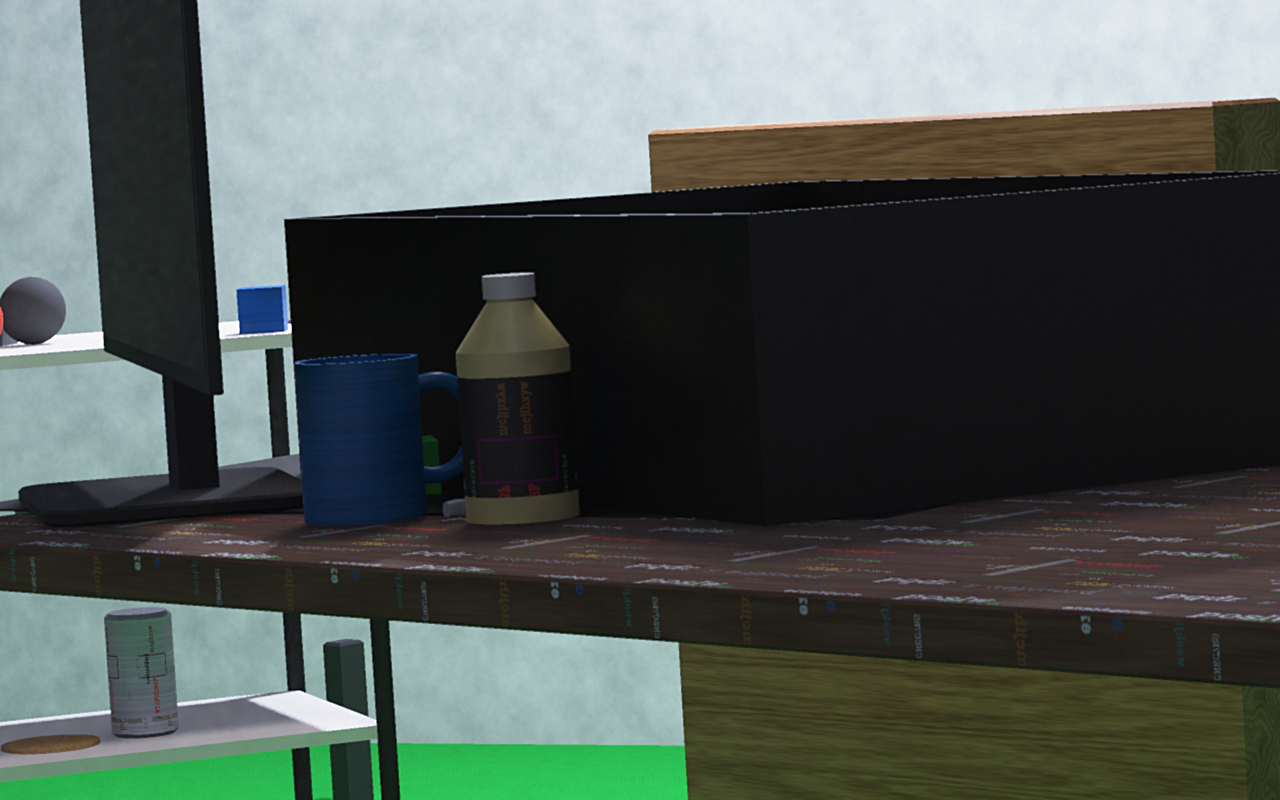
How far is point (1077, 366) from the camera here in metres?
2.418

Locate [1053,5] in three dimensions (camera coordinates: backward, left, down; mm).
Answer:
(-6220, -603, -575)

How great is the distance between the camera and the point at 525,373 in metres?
2.410

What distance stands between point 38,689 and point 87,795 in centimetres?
63.8

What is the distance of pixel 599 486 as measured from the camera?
2.481 metres

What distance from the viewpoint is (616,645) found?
6.599 meters

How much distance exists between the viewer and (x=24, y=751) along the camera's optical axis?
4116 millimetres

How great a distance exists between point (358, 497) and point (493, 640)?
4.234 meters

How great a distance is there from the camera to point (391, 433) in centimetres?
246.7

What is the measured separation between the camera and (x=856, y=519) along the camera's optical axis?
7.676ft

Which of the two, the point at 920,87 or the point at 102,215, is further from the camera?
the point at 920,87

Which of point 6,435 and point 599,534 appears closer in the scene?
point 599,534

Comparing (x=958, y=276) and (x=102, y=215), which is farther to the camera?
(x=102, y=215)

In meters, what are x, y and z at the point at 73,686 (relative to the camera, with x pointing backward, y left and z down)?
(-7.006, 0.931, 0.471)

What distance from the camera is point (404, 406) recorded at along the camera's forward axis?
2473 mm

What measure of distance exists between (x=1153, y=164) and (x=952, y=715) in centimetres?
60.1

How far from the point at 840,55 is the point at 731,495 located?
159.83 inches
